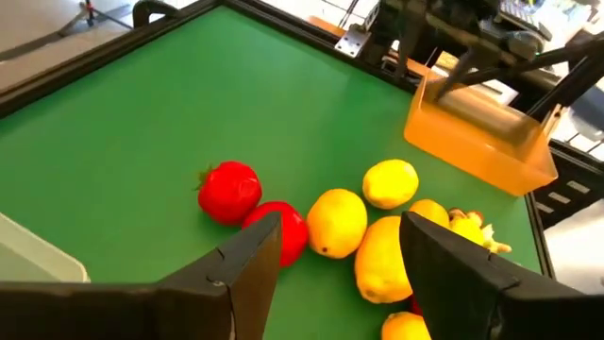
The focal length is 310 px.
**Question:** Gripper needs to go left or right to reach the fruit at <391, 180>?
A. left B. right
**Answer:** B.

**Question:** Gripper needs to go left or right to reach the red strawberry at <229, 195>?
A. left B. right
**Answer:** A.

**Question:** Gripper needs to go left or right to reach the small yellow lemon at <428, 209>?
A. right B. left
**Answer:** A.

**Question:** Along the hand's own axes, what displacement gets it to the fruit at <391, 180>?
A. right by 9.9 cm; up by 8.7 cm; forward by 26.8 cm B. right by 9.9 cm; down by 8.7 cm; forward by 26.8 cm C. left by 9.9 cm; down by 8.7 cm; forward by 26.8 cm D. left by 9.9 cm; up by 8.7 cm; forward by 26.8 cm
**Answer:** B.

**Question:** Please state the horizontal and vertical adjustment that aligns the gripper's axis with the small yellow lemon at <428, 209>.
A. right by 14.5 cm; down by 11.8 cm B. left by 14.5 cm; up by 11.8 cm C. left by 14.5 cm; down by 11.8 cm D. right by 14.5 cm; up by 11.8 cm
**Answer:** A.

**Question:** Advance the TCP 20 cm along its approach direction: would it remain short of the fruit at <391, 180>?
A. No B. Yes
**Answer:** B.

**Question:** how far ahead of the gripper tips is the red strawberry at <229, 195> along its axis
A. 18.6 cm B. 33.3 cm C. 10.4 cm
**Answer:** A.

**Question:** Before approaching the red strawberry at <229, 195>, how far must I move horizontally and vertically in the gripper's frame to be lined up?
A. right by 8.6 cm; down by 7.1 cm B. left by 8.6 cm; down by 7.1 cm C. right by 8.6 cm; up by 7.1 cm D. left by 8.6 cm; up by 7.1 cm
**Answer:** B.

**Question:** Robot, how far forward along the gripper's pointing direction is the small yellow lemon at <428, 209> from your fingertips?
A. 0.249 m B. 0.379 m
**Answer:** A.

